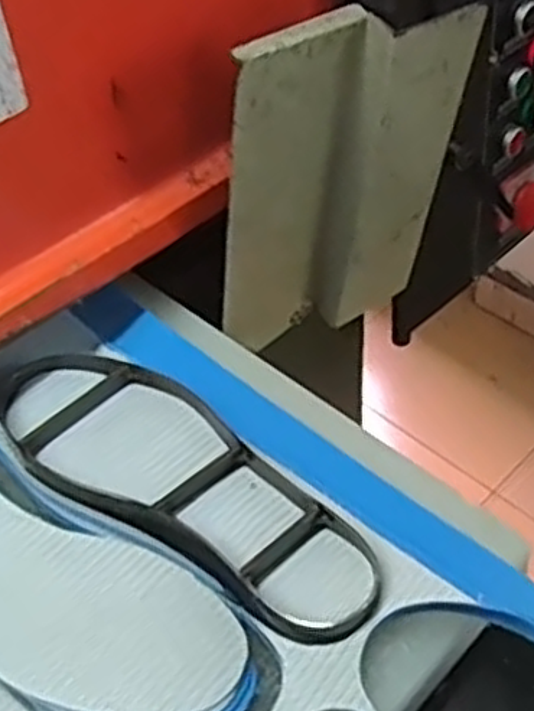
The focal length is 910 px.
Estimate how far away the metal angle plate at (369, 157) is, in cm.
65.1
